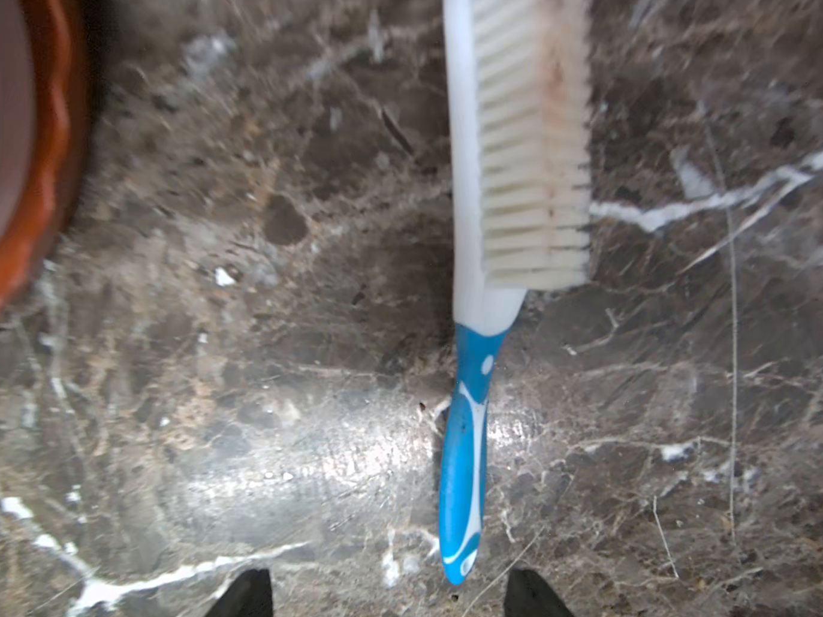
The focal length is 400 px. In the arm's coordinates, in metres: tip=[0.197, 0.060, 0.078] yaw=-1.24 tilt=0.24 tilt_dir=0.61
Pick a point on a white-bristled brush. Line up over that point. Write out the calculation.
White-bristled brush: at (514, 29)
Where the gripper would land: (397, 444)
Gap right in the image ≈ 0.034 m
Gap up in the image ≈ 0.133 m
Image right, in the arm's axes = (cos(yaw), sin(yaw)) = (cos(-1.24), sin(-1.24)) = (0.325, -0.946)
Image up, in the arm's axes = (-sin(yaw), cos(yaw)) = (0.946, 0.325)
Move = gap right × image right + gap up × image up = 0.034 × (0.325, -0.946) + 0.133 × (0.946, 0.325) = (0.137, 0.011) m
Goal = tip + move = (0.197, 0.060) + (0.137, 0.011) = (0.334, 0.071) m
Distance to move = √(0.137² + 0.011²) = 0.137 m
Lined up before the move (within 0.02 m)? 0.137 ≥ 0.02, so no
